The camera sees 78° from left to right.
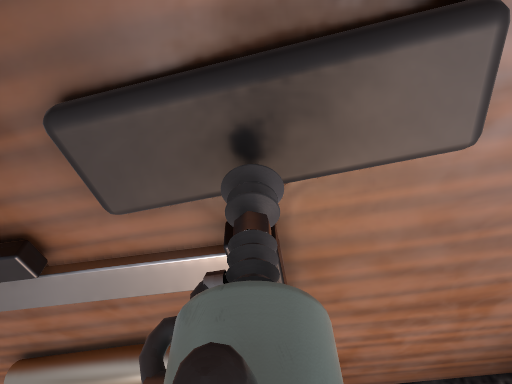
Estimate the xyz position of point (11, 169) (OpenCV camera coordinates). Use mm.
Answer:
(-124, -11, 161)

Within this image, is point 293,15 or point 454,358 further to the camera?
point 454,358

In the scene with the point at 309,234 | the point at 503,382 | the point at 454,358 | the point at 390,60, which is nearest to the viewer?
the point at 390,60

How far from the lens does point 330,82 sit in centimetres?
11.6

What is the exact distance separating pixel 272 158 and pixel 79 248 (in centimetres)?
14.4

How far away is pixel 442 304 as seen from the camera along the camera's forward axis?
0.249 m

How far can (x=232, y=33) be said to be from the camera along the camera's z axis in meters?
0.121

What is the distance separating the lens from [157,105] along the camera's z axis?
0.397 ft

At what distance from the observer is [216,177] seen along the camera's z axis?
14.3cm

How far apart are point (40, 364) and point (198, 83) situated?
1.006 ft

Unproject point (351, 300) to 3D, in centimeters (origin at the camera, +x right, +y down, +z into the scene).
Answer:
(7.3, 8.3, 24.4)

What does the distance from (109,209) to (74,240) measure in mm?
61

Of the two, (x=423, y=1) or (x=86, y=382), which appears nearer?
(x=423, y=1)

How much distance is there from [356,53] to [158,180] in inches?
3.78

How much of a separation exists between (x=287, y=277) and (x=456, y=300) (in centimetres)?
13.7

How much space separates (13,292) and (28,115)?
0.464ft

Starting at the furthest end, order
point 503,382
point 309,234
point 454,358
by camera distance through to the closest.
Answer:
point 503,382
point 454,358
point 309,234

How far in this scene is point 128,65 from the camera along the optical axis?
0.128m

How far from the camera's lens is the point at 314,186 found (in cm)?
17.0

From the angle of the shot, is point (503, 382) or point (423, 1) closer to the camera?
point (423, 1)

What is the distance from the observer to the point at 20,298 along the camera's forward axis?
0.221 meters

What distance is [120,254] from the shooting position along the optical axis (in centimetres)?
20.5

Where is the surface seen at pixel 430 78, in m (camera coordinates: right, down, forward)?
(0.063, -0.041, 0.115)
